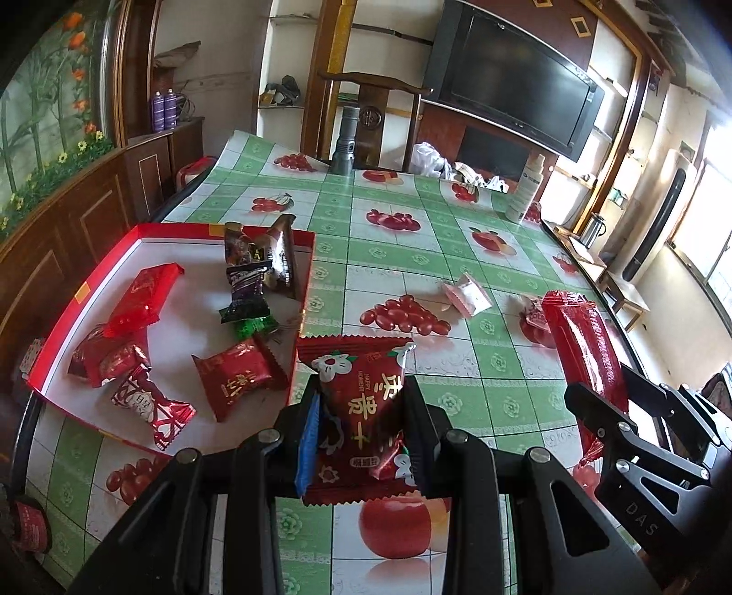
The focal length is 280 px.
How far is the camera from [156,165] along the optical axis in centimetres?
94.7

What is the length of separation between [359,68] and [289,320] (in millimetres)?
1509

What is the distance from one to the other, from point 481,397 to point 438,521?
0.120 m

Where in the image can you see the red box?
(55, 334)

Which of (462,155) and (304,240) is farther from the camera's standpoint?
(462,155)

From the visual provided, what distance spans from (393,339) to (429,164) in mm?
1504

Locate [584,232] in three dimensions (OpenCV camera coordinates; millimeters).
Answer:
(1802, -632, 1703)

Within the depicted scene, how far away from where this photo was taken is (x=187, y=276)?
0.865 feet

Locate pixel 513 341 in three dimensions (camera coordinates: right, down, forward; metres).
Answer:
(0.173, 0.036, 0.291)

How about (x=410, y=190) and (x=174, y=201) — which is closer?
(x=174, y=201)

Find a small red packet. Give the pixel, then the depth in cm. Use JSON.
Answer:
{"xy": [362, 412], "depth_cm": 9.9}

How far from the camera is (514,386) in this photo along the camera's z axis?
247mm

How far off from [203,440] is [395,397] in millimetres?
149

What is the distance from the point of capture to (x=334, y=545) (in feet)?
0.440

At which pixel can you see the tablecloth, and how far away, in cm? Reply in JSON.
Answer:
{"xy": [389, 256], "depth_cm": 35.5}

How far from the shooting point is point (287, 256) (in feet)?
0.840

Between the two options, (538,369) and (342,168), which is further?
(342,168)

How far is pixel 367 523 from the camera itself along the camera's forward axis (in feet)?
0.486

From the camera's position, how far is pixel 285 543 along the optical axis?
0.129 m

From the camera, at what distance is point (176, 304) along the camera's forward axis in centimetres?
23.6
